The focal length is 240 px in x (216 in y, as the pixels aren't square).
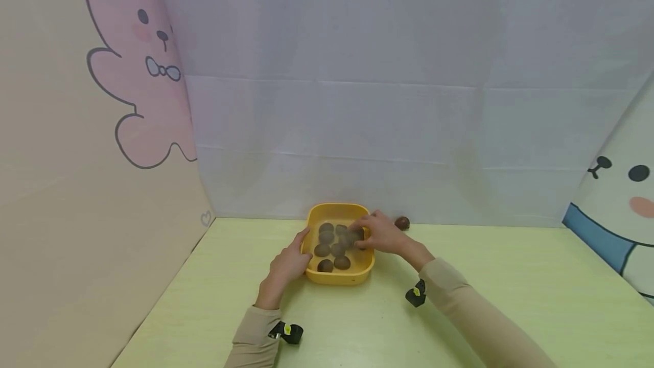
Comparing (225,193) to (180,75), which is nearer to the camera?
(180,75)

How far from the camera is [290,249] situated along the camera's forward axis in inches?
20.12

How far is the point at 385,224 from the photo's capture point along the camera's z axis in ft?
1.616

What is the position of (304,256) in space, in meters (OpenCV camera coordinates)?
(-0.050, 0.166, 0.500)

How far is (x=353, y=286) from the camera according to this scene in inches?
20.78

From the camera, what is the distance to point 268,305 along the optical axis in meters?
0.409

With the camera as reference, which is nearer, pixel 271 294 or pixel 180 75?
pixel 271 294

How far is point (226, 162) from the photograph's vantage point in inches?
25.19

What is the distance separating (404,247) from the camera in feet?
1.492

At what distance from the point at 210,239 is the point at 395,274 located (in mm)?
536

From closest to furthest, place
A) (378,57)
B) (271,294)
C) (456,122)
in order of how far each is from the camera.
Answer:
(271,294) → (378,57) → (456,122)

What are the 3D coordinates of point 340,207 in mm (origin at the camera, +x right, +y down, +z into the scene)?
(33, 70, 660)

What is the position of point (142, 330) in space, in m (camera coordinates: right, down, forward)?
(-0.350, 0.306, 0.458)

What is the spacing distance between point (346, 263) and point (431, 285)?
0.212 metres

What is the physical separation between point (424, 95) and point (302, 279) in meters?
0.520

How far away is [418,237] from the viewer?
630 millimetres

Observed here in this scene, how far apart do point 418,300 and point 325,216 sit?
31.2 centimetres

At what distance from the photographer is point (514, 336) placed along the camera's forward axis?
32.2 cm

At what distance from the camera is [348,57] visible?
495mm

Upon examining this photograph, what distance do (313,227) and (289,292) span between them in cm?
18.9

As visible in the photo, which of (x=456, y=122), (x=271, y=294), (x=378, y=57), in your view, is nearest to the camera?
(x=271, y=294)

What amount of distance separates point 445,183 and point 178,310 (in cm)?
66.8
